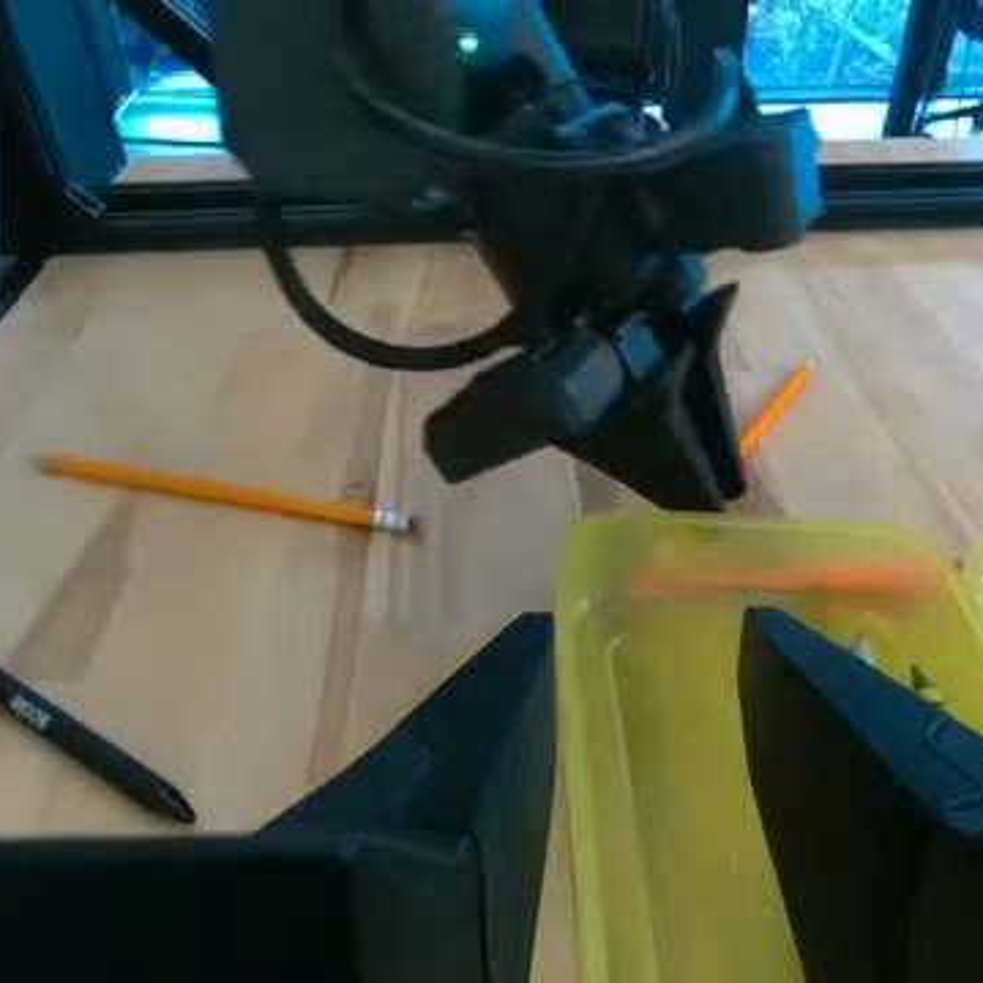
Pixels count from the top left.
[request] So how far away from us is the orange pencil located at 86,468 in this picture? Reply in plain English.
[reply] 39.4 cm or so.
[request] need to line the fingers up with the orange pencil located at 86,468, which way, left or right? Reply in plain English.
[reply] left
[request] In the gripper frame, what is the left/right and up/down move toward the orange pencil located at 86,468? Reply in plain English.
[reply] You'd move 22.3 cm left and 7.1 cm down.
